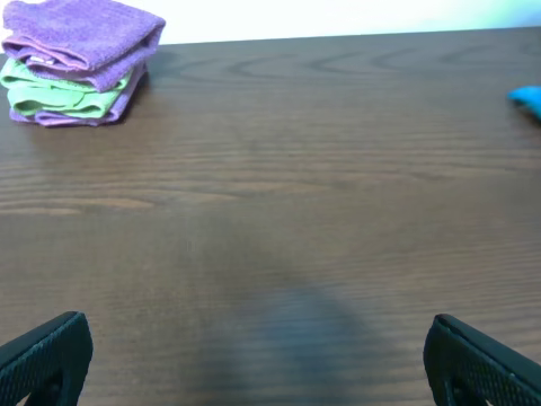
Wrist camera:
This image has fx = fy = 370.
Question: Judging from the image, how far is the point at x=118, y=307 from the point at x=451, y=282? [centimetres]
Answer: Around 23.6 cm.

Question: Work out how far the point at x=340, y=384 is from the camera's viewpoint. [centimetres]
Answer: Around 21.7 cm.

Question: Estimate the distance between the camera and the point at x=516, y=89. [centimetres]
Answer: Around 47.6 cm.

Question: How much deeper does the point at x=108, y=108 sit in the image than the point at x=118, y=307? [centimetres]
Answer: Around 13.0 cm.

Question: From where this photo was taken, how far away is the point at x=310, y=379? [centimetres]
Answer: Around 21.8 cm.

